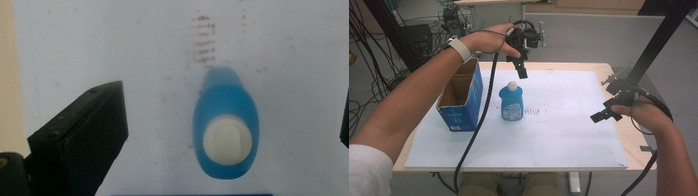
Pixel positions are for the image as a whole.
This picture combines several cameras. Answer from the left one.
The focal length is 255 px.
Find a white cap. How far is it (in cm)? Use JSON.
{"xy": [227, 141], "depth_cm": 16.8}
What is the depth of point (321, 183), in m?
0.39
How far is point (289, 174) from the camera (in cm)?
38.2
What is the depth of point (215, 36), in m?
0.36
